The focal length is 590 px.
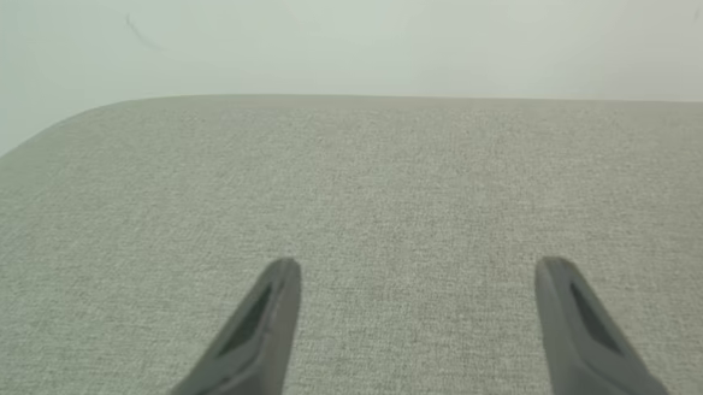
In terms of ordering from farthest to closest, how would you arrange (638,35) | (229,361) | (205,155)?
(638,35), (205,155), (229,361)

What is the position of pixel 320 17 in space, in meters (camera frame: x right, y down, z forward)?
(-0.029, -0.175, 0.596)

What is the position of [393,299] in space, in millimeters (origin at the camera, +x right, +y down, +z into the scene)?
(18, 44, 246)

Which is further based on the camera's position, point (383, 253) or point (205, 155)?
point (205, 155)

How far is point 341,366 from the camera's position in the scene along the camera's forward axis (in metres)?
0.219

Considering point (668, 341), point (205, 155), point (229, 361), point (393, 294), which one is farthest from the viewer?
point (205, 155)

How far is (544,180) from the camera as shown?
0.315 m

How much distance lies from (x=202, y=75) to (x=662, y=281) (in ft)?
1.708

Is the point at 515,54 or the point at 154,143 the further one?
the point at 515,54

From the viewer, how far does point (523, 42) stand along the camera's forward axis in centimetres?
57.5

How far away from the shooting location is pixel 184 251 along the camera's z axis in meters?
0.292

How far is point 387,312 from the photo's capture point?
0.239 m

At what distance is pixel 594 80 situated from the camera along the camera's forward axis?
0.579 meters

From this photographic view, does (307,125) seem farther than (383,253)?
Yes

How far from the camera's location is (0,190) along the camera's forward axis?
389 millimetres

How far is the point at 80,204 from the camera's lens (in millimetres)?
348

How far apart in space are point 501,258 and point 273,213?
0.122 m

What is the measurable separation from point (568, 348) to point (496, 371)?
13.1 centimetres

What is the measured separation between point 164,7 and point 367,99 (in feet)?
0.896

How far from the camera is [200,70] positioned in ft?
2.090

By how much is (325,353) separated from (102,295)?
113 millimetres

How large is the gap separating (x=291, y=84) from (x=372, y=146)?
0.908 ft

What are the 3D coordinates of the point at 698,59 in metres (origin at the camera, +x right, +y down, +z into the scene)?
(0.343, -0.138, 0.554)
